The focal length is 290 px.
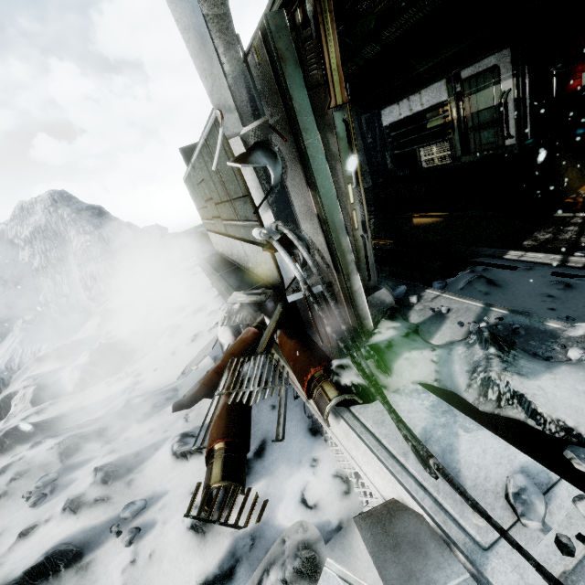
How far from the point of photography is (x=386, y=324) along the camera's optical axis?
2.86 m

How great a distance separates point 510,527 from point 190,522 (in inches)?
75.1

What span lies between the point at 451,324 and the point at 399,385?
0.87m

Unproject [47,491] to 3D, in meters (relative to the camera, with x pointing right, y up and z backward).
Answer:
(-2.11, -1.72, -2.53)

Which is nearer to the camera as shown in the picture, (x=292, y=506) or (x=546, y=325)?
(x=292, y=506)

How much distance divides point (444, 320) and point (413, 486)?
5.31 ft

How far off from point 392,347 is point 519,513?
4.29 feet

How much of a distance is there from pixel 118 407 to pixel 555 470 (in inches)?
162

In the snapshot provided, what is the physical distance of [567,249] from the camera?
395 cm

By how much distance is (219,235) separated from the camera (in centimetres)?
812

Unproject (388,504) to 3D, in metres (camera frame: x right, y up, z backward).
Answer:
(0.53, -1.16, -1.61)

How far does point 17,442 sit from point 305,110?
5.06 meters

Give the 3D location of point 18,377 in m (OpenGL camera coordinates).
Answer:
(-6.41, -2.00, -6.85)

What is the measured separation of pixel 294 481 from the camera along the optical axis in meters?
2.09

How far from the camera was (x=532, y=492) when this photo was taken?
1333 millimetres

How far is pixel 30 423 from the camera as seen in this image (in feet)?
12.8

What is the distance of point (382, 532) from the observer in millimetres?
1461

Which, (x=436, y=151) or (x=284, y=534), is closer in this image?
(x=284, y=534)

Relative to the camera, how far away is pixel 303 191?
2740 mm

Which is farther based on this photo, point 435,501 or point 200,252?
point 200,252

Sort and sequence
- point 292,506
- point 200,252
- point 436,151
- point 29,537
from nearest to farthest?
1. point 292,506
2. point 29,537
3. point 436,151
4. point 200,252

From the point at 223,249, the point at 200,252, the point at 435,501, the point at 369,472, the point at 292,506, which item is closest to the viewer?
the point at 435,501

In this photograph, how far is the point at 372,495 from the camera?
5.98 ft
